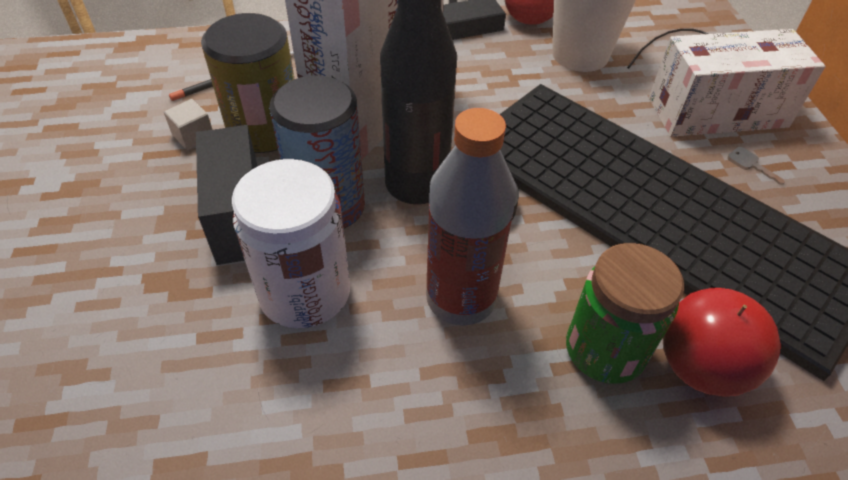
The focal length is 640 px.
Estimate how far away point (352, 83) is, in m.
0.55
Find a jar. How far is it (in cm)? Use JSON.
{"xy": [293, 242], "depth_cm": 42.0}
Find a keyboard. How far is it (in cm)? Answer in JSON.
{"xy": [682, 220], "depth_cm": 55.7}
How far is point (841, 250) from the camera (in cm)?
53.9
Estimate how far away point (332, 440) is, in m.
0.45
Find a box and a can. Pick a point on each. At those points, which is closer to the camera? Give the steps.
Box: at (733, 81), depth ≈ 60.4 cm
Can: at (323, 135), depth ≈ 47.4 cm
Comparison: 47.4 < 60.4
Closer to the camera: can
